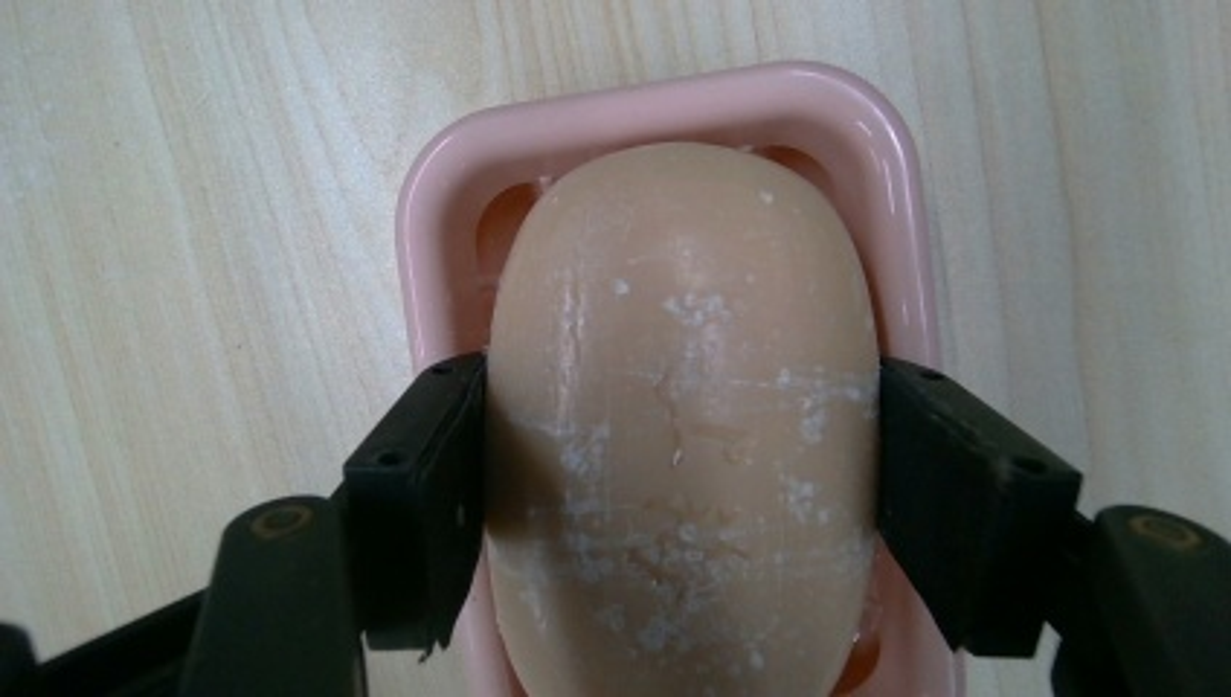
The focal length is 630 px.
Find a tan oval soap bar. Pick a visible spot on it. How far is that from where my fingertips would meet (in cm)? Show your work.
Where the fingertips would meet: at (664, 384), depth ~ 11.2 cm
Tan oval soap bar: at (680, 370), depth ~ 7.4 cm
Ahead = object depth - fingertip depth = 7.4 - 11.2 = -3.8 cm
Right of the fingertips ~ -0.1 cm
Down from the fingertips ~ -0.4 cm
Distance = sqrt(ahead**2 + right**2 + down**2) = sqrt((-3.8)**2 + (-0.1)**2 + (-0.4)**2) = 3.8 cm
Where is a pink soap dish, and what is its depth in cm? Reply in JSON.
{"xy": [796, 111], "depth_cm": 9.7}
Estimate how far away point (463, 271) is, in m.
0.11
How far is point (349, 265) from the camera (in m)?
0.14
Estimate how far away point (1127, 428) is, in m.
0.13
